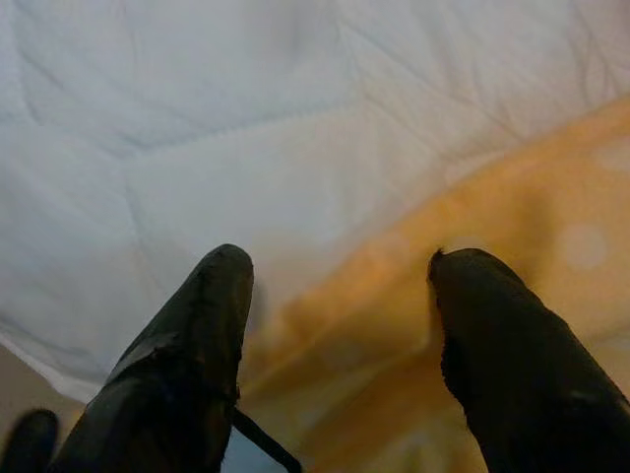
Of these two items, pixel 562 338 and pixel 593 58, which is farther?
pixel 593 58

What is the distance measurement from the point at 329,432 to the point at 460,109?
0.357 ft

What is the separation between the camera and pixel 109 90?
0.127 metres

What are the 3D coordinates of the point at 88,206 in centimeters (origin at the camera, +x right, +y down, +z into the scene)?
(-7.2, -0.9, 12.8)

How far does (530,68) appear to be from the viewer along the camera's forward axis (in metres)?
0.140

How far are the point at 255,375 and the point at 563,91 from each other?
5.50 inches

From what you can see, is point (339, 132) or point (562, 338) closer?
point (562, 338)

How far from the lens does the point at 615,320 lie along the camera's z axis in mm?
94

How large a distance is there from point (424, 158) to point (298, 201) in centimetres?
4.2

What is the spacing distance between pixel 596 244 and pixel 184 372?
0.101 meters

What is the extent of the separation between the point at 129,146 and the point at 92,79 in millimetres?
24

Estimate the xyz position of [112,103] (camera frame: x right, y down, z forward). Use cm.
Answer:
(-6.4, -4.2, 12.7)

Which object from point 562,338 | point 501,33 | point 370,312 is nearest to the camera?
point 562,338

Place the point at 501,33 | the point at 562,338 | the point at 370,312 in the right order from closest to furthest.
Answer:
the point at 562,338 < the point at 370,312 < the point at 501,33

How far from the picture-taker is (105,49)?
0.128 meters

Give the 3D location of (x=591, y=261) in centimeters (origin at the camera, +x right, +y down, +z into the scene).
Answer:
(6.9, 0.7, 9.8)

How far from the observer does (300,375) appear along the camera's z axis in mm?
114

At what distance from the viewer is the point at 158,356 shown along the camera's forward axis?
0.205ft

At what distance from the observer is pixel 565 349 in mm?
64

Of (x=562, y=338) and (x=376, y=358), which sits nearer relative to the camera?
(x=562, y=338)

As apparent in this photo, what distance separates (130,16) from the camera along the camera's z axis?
0.130 m

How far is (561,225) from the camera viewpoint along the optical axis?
0.103 meters
